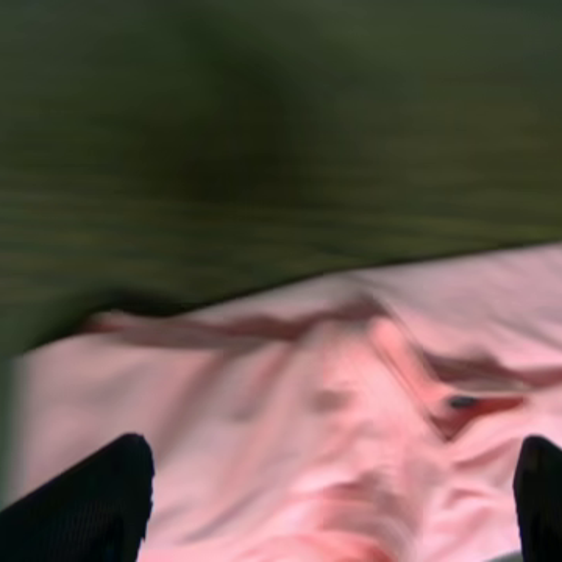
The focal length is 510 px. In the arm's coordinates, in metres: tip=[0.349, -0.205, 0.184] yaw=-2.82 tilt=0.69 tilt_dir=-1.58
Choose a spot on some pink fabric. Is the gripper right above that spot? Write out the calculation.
Pink fabric: pixel (283, 389)
Going straight down, the gripper lands at: (237, 411)
Error right in the image: about 0.024 m
Error up in the image: about 0.011 m
Image right, in the arm's axes = (cos(yaw), sin(yaw)) = (cos(-2.82), sin(-2.82)) = (-0.949, -0.316)
Image up, in the arm's axes = (-sin(yaw), cos(yaw)) = (0.316, -0.949)
Move = error right * image right + error up * image up = 0.024 * (-0.949, -0.316) + 0.011 * (0.316, -0.949) = (-0.019, -0.018) m
Target = tip + move = (0.349, -0.205) + (-0.019, -0.018) = (0.330, -0.223) m
Length of the move = sqrt((-0.019)^2 + (-0.018)^2) = 0.026 m
Lined up (within 0.02 m)? 0.026 >= 0.02, so no
